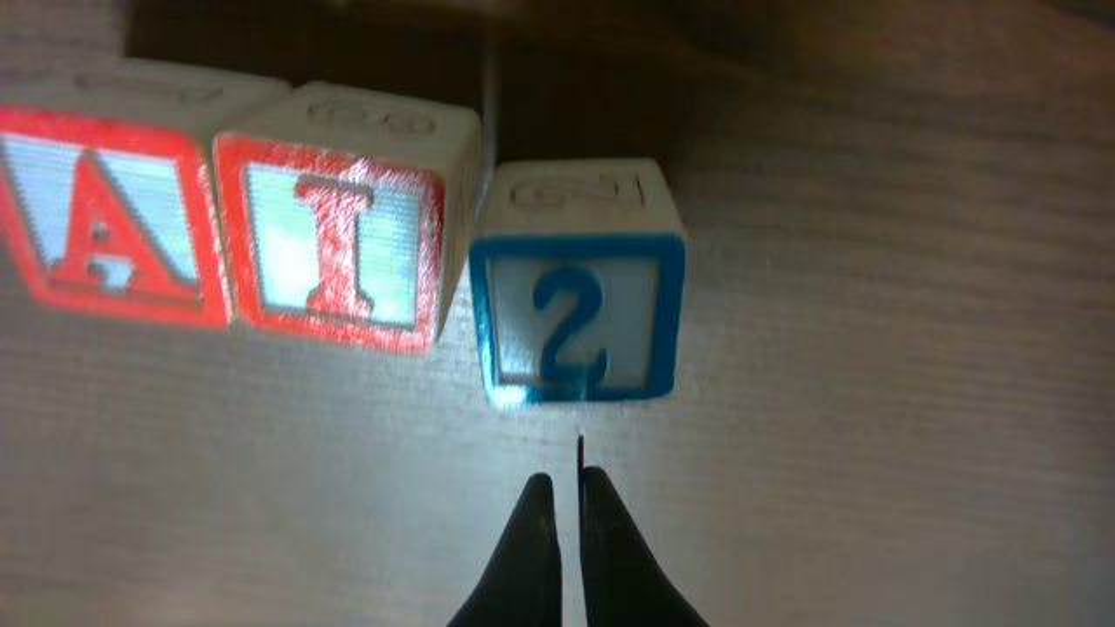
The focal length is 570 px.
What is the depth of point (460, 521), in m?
0.153
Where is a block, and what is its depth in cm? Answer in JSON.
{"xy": [579, 244], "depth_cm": 7.4}
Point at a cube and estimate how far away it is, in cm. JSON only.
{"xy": [351, 164], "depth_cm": 6.9}
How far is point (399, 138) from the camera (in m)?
0.076
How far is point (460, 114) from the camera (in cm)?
9.1
